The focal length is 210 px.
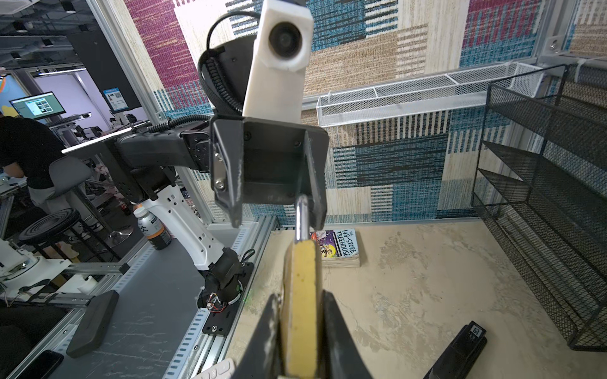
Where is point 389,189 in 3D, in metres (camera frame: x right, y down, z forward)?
(0.294, 0.009, 0.705)

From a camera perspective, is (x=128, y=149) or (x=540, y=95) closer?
(x=128, y=149)

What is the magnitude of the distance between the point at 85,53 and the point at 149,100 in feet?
0.83

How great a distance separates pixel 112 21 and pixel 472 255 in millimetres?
1106

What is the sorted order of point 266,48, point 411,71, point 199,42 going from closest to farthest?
point 266,48 → point 411,71 → point 199,42

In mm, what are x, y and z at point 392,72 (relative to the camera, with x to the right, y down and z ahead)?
(232, -270, 539)

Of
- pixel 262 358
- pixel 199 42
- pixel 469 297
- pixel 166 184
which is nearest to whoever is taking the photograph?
pixel 262 358

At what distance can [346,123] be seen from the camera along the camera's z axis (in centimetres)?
52.4

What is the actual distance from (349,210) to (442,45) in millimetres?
503

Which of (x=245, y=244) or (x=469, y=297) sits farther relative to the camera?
(x=245, y=244)

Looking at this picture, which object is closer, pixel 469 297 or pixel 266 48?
pixel 266 48

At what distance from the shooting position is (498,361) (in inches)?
14.81

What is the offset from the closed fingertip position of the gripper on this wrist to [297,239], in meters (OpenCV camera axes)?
(0.000, -0.029, 0.000)

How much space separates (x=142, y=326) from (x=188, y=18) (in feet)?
2.54

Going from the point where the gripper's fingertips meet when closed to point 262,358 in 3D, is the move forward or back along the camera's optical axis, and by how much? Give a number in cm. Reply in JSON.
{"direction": "back", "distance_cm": 3.5}

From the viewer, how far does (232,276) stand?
21.77 inches

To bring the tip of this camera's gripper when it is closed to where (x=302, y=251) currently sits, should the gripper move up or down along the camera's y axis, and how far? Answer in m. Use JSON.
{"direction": "up", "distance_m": 0.026}

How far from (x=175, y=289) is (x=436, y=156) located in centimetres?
87.3

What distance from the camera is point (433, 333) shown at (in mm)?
429

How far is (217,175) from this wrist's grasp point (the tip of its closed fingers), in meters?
0.11

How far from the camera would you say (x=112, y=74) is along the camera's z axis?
2.348 ft

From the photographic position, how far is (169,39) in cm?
58.1

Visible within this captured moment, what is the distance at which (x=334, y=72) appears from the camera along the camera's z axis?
56.1cm

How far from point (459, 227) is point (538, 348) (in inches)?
11.64

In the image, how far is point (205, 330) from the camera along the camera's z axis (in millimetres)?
527

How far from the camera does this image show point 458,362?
344mm

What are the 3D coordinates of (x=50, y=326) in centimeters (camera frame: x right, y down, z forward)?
(-75.3, 39.3, 64.2)
